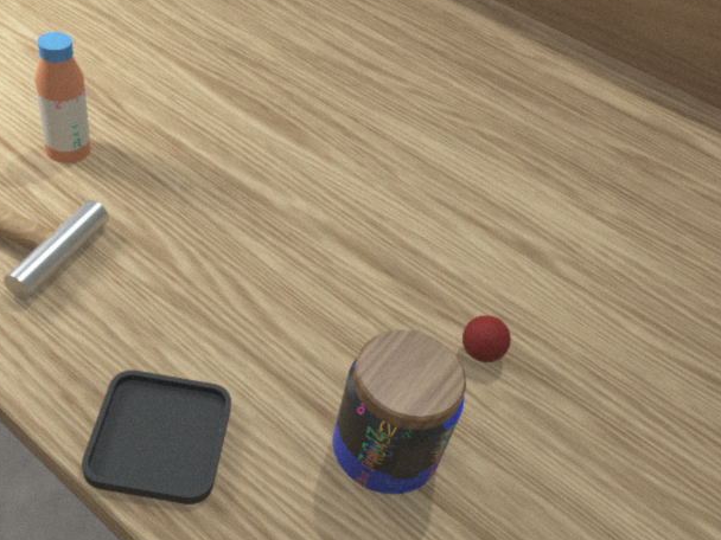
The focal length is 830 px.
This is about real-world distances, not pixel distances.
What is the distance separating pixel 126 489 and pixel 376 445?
17.8 centimetres

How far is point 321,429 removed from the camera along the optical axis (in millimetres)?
637

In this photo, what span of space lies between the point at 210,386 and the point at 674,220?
52.8cm

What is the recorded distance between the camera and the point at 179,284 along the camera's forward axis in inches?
28.13

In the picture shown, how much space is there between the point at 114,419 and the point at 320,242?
265 mm

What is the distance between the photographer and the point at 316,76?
971 mm

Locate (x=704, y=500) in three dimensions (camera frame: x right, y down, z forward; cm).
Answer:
(26.4, 17.7, 65.1)

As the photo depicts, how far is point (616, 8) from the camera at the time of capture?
106.9 centimetres

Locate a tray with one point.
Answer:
(158, 437)

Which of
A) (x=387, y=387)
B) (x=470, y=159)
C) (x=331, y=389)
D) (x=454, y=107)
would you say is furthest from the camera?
(x=454, y=107)

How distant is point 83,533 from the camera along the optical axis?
1404mm

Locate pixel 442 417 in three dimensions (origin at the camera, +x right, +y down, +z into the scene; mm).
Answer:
(54, 97, 546)

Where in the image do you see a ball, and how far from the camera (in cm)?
(486,339), 68.2 cm

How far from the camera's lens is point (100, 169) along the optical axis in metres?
0.800

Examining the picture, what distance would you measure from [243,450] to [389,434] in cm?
12.7

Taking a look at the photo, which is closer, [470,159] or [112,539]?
[470,159]

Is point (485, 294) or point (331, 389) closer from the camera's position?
point (331, 389)

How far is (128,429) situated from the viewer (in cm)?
60.4

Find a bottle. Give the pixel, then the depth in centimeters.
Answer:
(62,100), 74.7 centimeters

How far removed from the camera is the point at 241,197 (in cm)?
80.5
